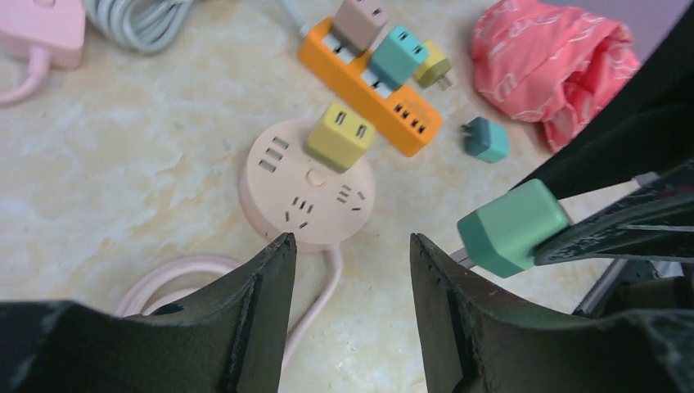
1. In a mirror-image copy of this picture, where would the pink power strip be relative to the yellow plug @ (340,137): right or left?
Right
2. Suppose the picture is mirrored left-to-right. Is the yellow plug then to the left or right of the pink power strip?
Left
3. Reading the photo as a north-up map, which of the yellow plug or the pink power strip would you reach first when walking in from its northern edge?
The pink power strip
